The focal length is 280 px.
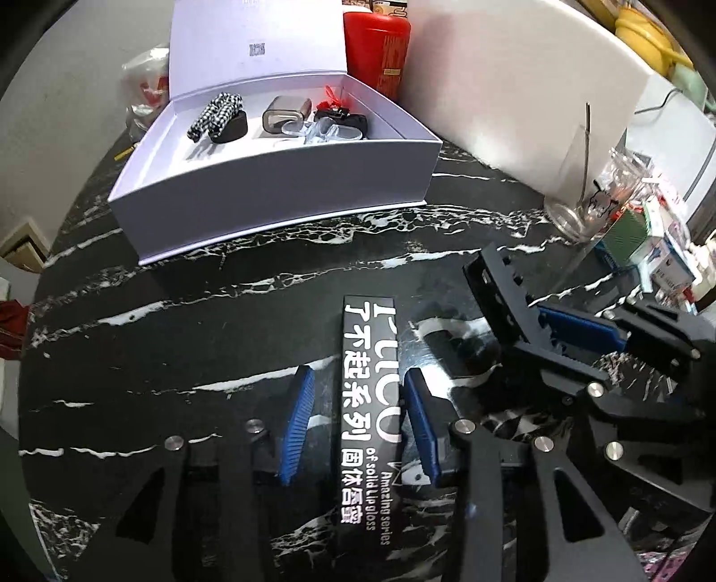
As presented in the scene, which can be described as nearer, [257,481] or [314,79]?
[257,481]

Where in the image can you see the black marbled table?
(178, 313)

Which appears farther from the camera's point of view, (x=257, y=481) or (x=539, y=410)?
(x=539, y=410)

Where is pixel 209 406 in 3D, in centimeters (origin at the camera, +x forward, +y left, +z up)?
(11.5, 7.3, -5.1)

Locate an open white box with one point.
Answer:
[278,197]

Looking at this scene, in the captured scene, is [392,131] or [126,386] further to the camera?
[392,131]

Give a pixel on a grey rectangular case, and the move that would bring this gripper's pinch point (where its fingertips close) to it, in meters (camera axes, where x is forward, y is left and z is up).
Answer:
(283, 117), offset (0.095, 0.074, 0.223)

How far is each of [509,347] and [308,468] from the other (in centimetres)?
10.6

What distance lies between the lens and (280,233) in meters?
0.177

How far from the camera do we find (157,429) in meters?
0.102

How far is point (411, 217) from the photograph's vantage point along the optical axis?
0.200 metres

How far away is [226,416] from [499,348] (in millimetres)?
156

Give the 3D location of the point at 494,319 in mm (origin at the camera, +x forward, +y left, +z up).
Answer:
(121, -66, -8)

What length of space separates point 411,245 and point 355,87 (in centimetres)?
22.4

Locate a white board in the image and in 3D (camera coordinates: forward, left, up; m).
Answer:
[514,103], at (0.204, -0.172, 0.218)

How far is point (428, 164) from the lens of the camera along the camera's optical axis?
17.5 cm

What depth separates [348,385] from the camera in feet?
0.383

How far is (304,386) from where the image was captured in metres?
0.102

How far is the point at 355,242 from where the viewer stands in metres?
0.179

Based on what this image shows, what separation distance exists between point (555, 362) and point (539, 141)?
26.6cm

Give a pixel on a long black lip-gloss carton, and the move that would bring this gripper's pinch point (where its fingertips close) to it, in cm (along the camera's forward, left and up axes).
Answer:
(367, 403), offset (-1.8, -0.5, -0.8)

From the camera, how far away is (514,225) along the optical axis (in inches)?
8.55
